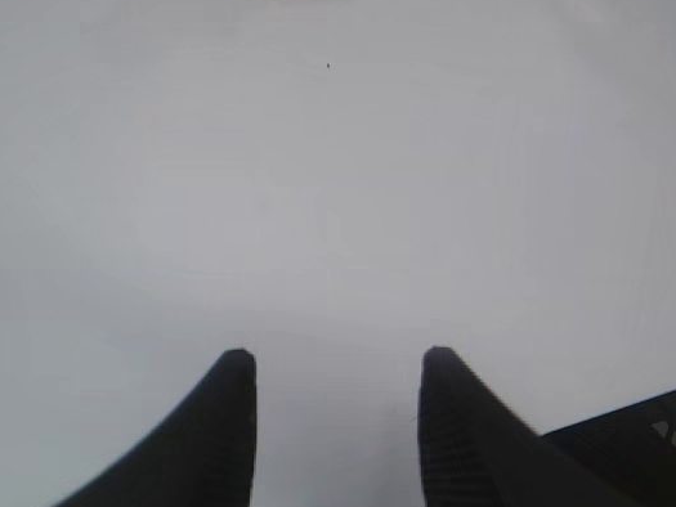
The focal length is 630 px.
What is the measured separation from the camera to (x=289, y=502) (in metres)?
0.329

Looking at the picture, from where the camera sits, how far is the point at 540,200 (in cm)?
34.8

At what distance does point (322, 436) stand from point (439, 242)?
0.391 ft

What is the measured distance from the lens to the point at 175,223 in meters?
0.336

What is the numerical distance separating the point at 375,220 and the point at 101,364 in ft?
0.529

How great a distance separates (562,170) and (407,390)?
0.147 metres

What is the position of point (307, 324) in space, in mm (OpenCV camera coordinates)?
(-16, 38, 336)

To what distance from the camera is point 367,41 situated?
34.9cm

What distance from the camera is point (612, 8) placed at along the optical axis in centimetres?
35.8

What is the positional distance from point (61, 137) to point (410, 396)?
23.1cm

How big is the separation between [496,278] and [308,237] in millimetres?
104

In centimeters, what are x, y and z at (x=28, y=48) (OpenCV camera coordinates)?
(-16.7, -11.1, 33.8)

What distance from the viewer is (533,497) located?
73mm

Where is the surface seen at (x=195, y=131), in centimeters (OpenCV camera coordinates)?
(-7.7, -6.6, 34.0)

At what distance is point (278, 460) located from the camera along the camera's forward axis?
33.0cm

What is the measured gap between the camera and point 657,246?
0.351 meters

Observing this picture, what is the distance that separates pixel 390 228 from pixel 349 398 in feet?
0.303

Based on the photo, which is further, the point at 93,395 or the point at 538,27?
the point at 538,27

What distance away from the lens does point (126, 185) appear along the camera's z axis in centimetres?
33.6
